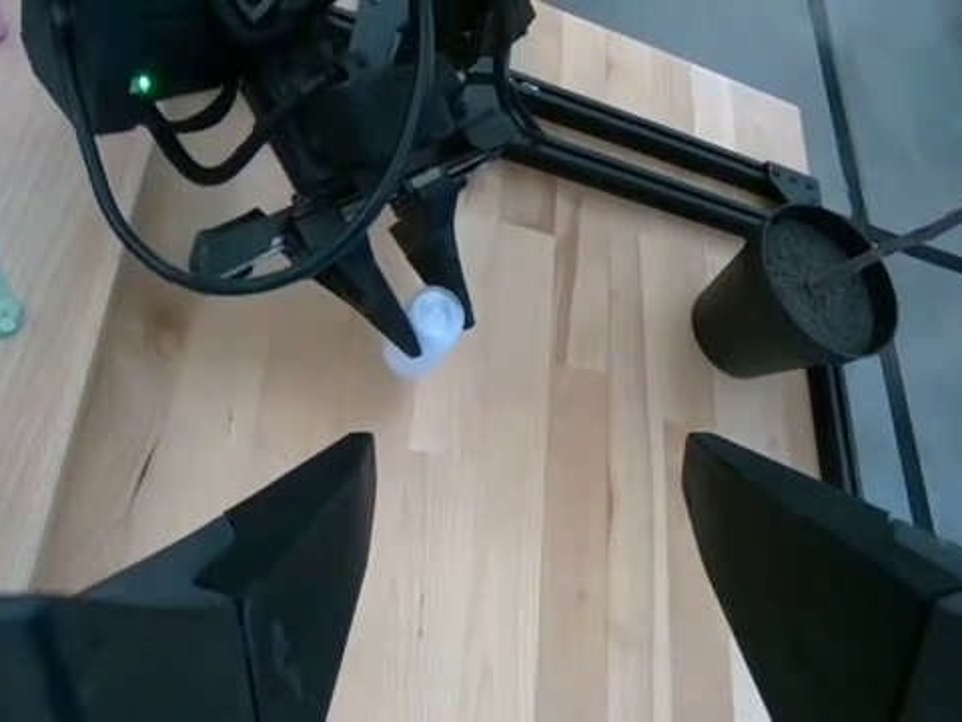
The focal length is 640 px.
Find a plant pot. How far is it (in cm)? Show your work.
Location: (756, 341)
Opposite edges: (742, 253), (849, 360)
Span in pixels = sqrt((849 - 742)^2 + (360 - 253)^2) = 151 px
True span: about 10.1 cm
Depth = focal length * true span / span in pixels = 640 * 10.1 / 151 = 42.8 cm
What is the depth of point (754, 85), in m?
2.254
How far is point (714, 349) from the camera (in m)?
0.510
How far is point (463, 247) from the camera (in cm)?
47.8
